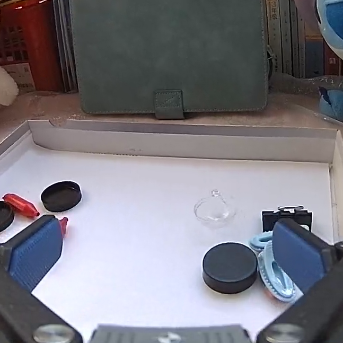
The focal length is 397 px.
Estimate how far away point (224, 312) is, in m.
0.21
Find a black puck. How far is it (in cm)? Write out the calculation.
Position in the image: (229, 268)
Edge pixels: (202, 269), (258, 267)
Apparent size = √((258 - 202)² + (269 - 267)²) = 56 px
Actual size ≈ 3.3 cm
Depth = focal length × actual size / apparent size = 397 × 3.3 / 56 = 23.4 cm
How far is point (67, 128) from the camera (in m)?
0.38
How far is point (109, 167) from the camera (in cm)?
35.3
